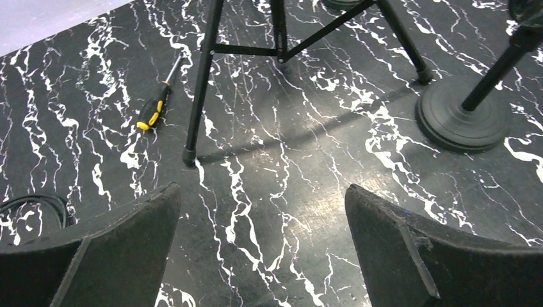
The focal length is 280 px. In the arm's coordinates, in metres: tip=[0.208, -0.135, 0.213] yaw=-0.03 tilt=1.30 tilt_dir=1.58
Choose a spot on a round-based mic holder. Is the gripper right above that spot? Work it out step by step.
Round-based mic holder: at (462, 114)
Going straight down, the gripper lands at: (284, 238)
Offset right in the picture ≈ 0.230 m
Offset up in the picture ≈ 0.145 m
Picture right, in the arm's axes = (cos(yaw), sin(yaw)) = (cos(-0.03), sin(-0.03)) = (1.000, -0.030)
Picture up, in the arm's axes = (-sin(yaw), cos(yaw)) = (0.030, 1.000)
Move = offset right · picture right + offset up · picture up = 0.230 · (1.000, -0.030) + 0.145 · (0.030, 1.000) = (0.234, 0.138) m
Target = tip + move = (0.208, -0.135) + (0.234, 0.138) = (0.442, 0.003) m
Distance to move = √(0.234² + 0.138²) = 0.272 m
Lined up (within 0.02 m)? 0.272 ≥ 0.02, so no
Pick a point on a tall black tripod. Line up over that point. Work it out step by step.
Tall black tripod: at (212, 48)
Going straight down, the gripper lands at: (284, 238)
Offset right in the picture ≈ -0.064 m
Offset up in the picture ≈ 0.179 m
Picture right, in the arm's axes = (cos(yaw), sin(yaw)) = (cos(-0.03), sin(-0.03)) = (1.000, -0.030)
Picture up, in the arm's axes = (-sin(yaw), cos(yaw)) = (0.030, 1.000)
Move = offset right · picture right + offset up · picture up = -0.064 · (1.000, -0.030) + 0.179 · (0.030, 1.000) = (-0.059, 0.181) m
Target = tip + move = (0.208, -0.135) + (-0.059, 0.181) = (0.149, 0.046) m
Distance to move = √((-0.059)² + 0.181²) = 0.190 m
Lined up to begin with (within 0.02 m)? 0.190 ≥ 0.02, so no
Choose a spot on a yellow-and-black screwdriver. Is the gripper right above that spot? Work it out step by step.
Yellow-and-black screwdriver: at (153, 107)
Going straight down, the gripper lands at: (284, 238)
Offset right in the picture ≈ -0.191 m
Offset up in the picture ≈ 0.190 m
Picture right, in the arm's axes = (cos(yaw), sin(yaw)) = (cos(-0.03), sin(-0.03)) = (1.000, -0.030)
Picture up, in the arm's axes = (-sin(yaw), cos(yaw)) = (0.030, 1.000)
Move = offset right · picture right + offset up · picture up = -0.191 · (1.000, -0.030) + 0.190 · (0.030, 1.000) = (-0.185, 0.196) m
Target = tip + move = (0.208, -0.135) + (-0.185, 0.196) = (0.023, 0.061) m
Distance to move = √((-0.185)² + 0.196²) = 0.270 m
Lined up (within 0.02 m)? 0.270 ≥ 0.02, so no
